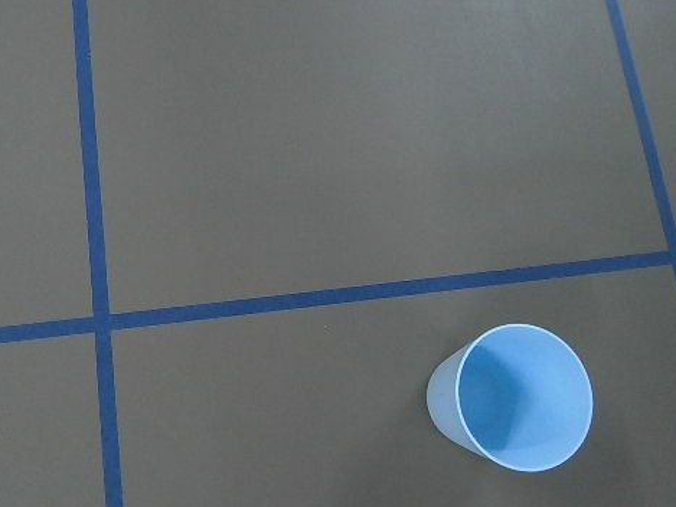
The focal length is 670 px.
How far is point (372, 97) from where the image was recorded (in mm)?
480

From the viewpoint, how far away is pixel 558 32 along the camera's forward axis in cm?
51.7

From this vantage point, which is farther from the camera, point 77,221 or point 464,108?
point 464,108

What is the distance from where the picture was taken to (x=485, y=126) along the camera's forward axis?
1.613 feet

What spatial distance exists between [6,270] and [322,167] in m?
0.217

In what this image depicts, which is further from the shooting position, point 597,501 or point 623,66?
point 623,66

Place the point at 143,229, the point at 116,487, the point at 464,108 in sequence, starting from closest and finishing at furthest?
1. the point at 116,487
2. the point at 143,229
3. the point at 464,108

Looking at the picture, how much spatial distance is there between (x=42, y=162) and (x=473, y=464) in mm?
344

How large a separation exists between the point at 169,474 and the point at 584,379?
0.252 m

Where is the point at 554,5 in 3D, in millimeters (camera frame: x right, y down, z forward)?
(165, -191, 521)

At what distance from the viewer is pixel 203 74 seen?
0.459 m

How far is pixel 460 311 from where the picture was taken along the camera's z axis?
0.463 m

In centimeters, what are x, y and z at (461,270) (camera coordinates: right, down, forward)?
(8.5, 1.1, 46.9)

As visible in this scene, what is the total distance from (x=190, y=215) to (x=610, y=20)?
1.166ft

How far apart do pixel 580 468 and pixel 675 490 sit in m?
0.068

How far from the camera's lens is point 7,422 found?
0.394 metres

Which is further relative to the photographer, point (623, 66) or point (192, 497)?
point (623, 66)

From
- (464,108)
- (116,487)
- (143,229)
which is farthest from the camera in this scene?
(464,108)

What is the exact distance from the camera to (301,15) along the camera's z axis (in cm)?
48.1

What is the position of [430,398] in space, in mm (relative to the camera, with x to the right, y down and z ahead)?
(59, 93, 437)

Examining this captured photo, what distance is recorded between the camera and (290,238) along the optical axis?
0.449 m

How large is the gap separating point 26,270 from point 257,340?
0.153 meters

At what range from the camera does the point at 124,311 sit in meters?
0.420
